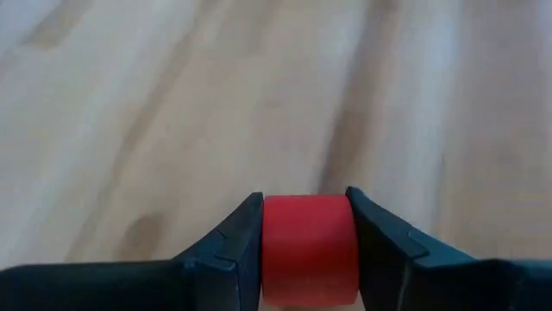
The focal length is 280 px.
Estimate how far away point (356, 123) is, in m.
0.11
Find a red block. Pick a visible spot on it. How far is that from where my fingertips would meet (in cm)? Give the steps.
Where the fingertips would meet: pixel (308, 204), depth ≈ 10.9 cm
Red block: pixel (309, 234), depth ≈ 8.6 cm
Forward = object depth − fingertip depth = 8.6 − 10.9 = -2.3 cm
Right of the fingertips ≈ -0.2 cm
Down from the fingertips ≈ 0.5 cm
Total distance = √(forward² + right² + down²) = √((-2.3)² + (-0.2)² + 0.5²) = 2.4 cm
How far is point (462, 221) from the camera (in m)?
0.09
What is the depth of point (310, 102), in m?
0.12
